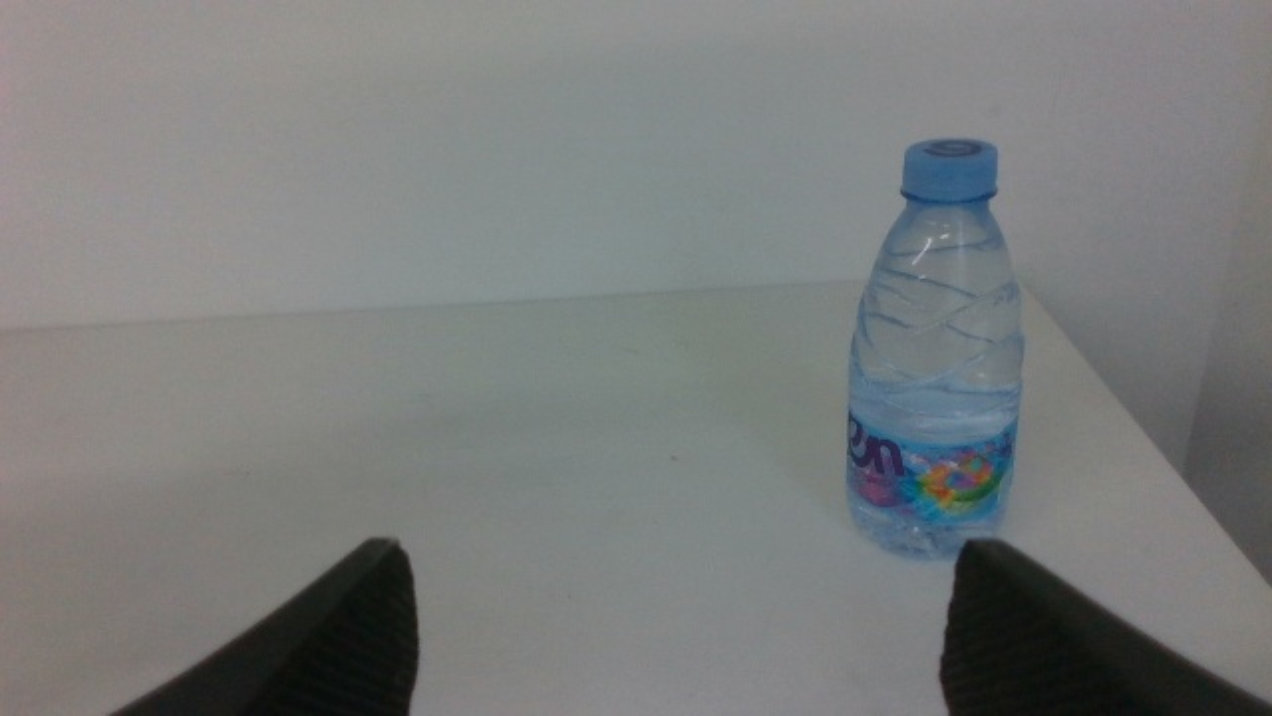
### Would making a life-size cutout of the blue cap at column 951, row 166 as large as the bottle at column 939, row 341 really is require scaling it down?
No.

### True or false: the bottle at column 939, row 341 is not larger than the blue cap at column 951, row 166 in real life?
False.

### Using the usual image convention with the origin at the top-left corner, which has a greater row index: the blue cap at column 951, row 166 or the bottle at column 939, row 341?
The bottle.

